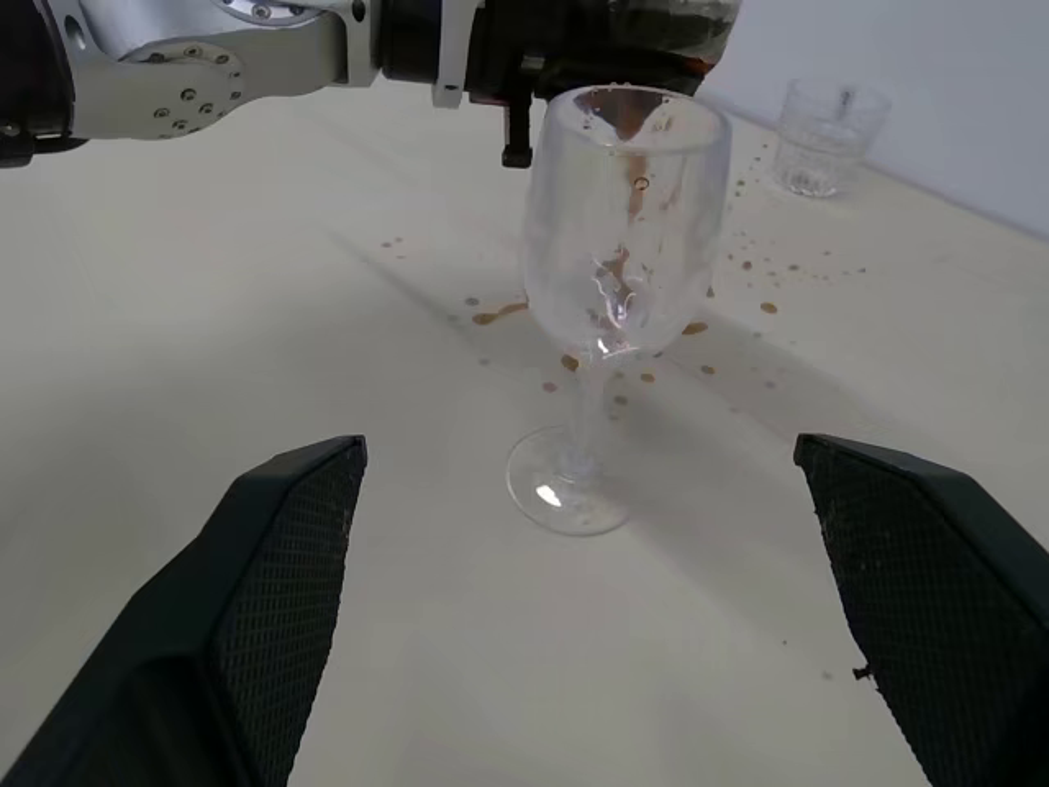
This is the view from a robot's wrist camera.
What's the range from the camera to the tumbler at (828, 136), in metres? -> Around 0.542 m.
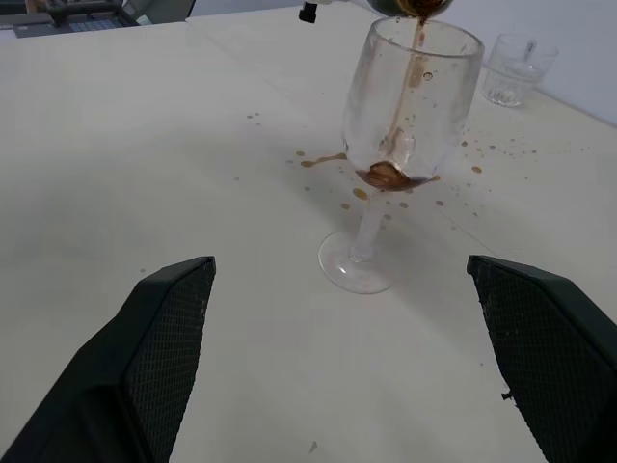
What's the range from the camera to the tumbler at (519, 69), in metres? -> Around 0.529 m.
